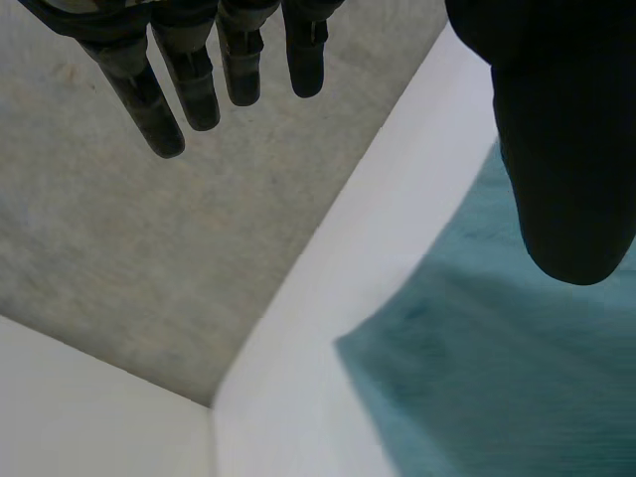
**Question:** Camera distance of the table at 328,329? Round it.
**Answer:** approx. 16 inches

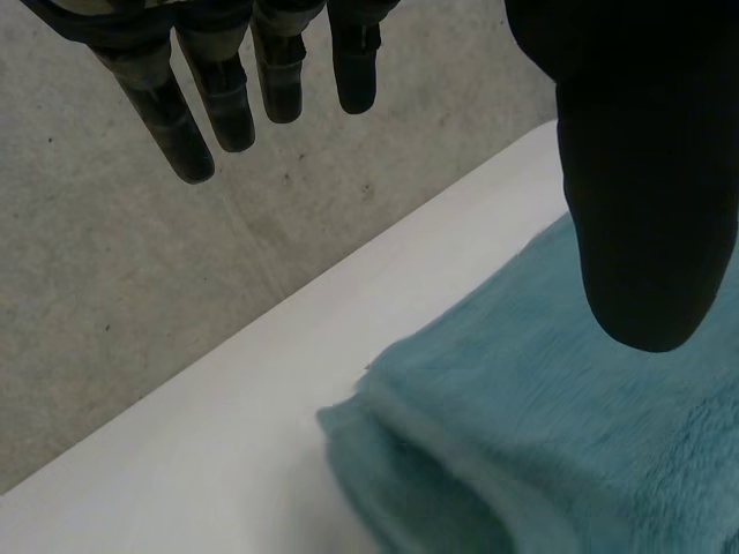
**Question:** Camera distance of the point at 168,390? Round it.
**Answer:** approx. 22 inches

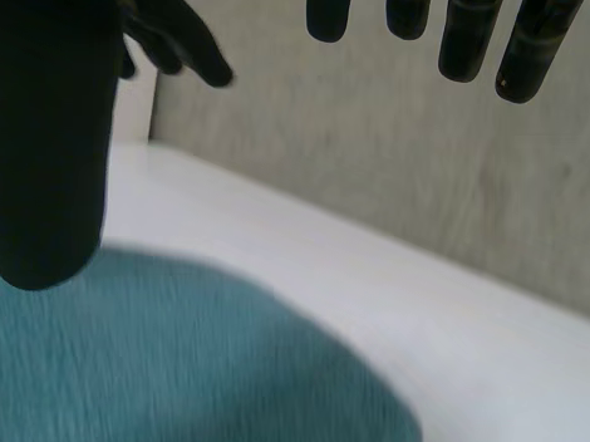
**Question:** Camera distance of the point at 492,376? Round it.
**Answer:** approx. 16 inches

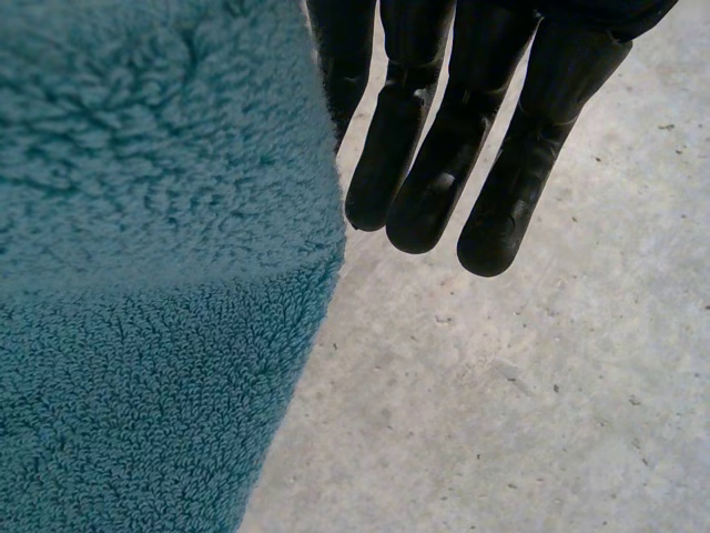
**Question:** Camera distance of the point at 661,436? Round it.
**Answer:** approx. 24 inches

